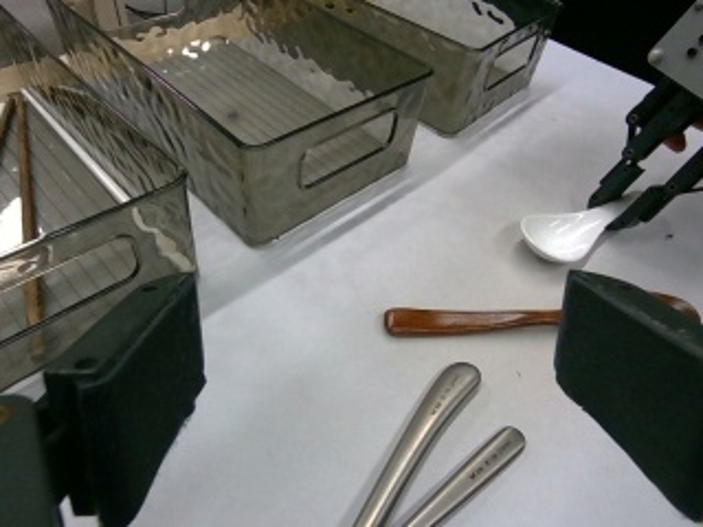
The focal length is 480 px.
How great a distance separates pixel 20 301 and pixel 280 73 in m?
0.29

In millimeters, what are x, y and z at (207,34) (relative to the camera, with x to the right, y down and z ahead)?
(-139, -222, 456)

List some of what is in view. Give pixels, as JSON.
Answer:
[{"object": "clear bins", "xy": [251, 99]}]

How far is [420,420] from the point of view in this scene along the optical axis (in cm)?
23.4

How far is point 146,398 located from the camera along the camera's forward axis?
0.07 metres

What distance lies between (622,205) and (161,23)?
1.362 ft

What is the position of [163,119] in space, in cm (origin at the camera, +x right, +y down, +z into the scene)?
(-11.9, -9.1, 29.9)

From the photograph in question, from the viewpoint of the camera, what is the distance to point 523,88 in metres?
0.47

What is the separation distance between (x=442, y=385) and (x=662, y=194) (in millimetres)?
202

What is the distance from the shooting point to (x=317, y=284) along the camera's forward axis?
0.28m

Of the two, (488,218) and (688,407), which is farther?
(488,218)

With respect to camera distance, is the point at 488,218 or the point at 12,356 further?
the point at 488,218

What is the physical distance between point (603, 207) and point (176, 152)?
0.30 metres

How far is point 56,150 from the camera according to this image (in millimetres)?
332

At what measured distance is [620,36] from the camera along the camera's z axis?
0.67 metres

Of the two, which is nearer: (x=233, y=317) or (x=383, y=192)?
(x=233, y=317)

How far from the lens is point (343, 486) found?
0.693 ft

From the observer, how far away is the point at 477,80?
373 mm
